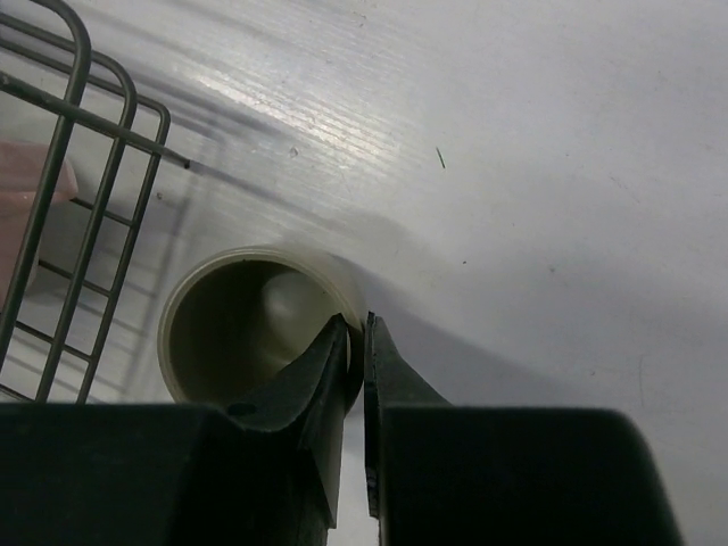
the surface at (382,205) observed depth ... 18.1 centimeters
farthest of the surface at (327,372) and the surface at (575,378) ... The surface at (575,378)
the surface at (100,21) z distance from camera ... 18.9 centimeters
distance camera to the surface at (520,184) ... 17.3 centimeters
